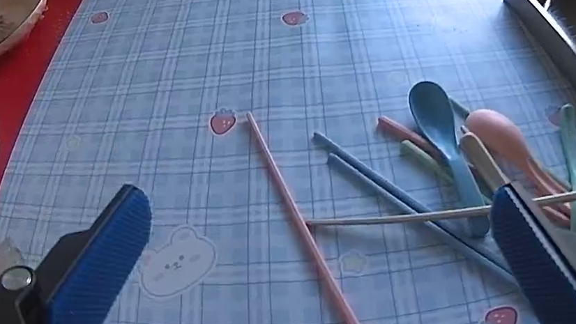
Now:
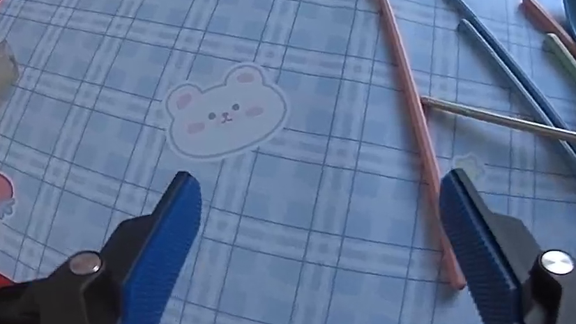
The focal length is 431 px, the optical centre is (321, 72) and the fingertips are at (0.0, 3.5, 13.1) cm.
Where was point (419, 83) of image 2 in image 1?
[304, 211]
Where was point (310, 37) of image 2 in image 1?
[221, 197]
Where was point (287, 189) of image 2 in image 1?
[228, 304]
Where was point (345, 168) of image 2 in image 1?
[263, 282]
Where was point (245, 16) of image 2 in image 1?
[174, 192]
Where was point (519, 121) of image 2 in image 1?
[384, 218]
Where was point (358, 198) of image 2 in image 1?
[276, 300]
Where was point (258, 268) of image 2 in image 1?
out of view
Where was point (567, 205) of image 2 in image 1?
[443, 266]
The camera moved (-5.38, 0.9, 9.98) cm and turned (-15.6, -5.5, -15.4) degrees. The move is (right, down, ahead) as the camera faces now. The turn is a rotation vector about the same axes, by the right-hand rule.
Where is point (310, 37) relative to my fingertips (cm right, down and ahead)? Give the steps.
In image 1: (221, 197)
Lens distortion: too large to triangulate
Estimated depth: about 25.7 cm
Right of the camera = (x - centre x) * depth / focal length = (310 - 321) * 25.7 / 431 = -0.7 cm
Down from the camera = (y - centre y) * depth / focal length = (37 - 72) * 25.7 / 431 = -2.1 cm
Offset = (right, down, depth) - fingertips = (-0.7, -2.1, 25.7) - (0.0, 3.5, 13.1) = (-0.7, -5.6, 12.6) cm
Between the fingers? no
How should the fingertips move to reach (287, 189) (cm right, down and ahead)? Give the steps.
In image 1: (228, 304)
Lens distortion: too large to triangulate
Estimated depth: about 21.1 cm
Right of the camera: about -1.7 cm
Down from the camera: about 5.9 cm
Offset = (right, down, depth) - fingertips = (-1.7, 5.9, 21.1) - (0.0, 3.5, 13.1) = (-1.7, 2.4, 8.0) cm
Between the fingers? no
